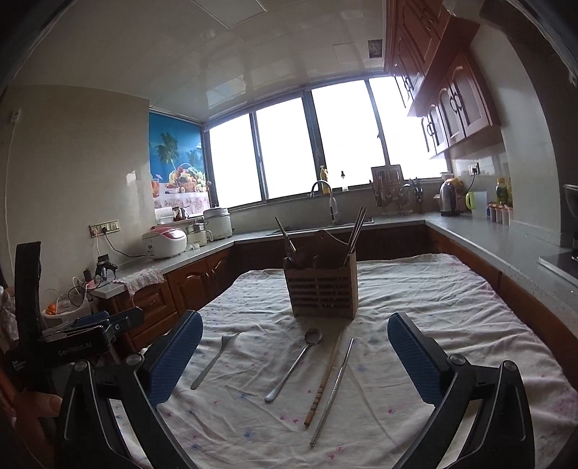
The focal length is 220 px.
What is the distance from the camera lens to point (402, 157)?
72.30 inches

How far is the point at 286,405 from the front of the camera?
0.229m

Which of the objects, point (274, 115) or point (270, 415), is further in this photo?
point (274, 115)

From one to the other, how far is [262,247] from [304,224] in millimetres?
624

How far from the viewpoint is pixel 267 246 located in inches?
62.50

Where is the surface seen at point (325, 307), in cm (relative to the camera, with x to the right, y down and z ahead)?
(6.5, 12.3, 43.7)

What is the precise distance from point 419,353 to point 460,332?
31.3 cm

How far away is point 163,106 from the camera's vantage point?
1.619 meters

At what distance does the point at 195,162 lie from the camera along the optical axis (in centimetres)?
220.1

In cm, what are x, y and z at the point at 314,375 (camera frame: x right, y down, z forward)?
(3.0, 18.5, 28.0)

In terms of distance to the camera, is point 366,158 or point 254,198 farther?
point 254,198

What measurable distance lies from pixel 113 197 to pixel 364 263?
1.675m

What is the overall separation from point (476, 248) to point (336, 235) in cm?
94.3

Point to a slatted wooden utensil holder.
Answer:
(322, 288)

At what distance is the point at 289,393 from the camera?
0.824ft

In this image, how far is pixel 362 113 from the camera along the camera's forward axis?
6.269 feet

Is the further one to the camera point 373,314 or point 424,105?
point 424,105

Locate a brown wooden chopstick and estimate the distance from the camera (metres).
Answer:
[326,376], 0.270 metres

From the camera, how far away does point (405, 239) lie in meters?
1.259
